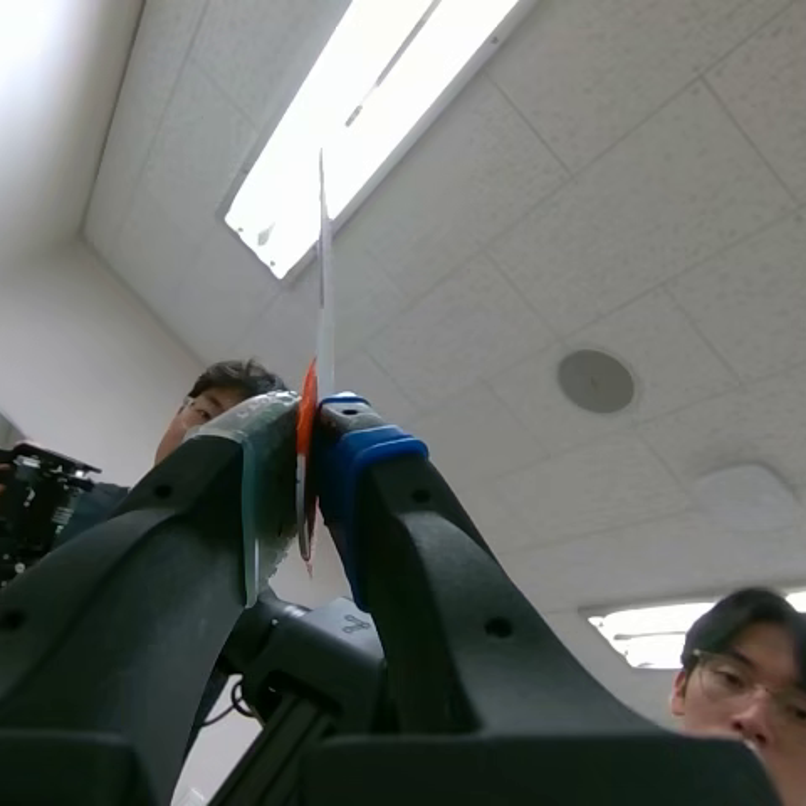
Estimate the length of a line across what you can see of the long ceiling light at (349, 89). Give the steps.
Actual span ~ 28.0 cm
Edge pixels: (316, 60), (410, 143)
Span in the image = sqrt((410 - 316)**2 + (143 - 60)**2) = 125 px
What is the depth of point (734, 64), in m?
1.062
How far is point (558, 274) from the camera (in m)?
1.491
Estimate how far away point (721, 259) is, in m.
1.274
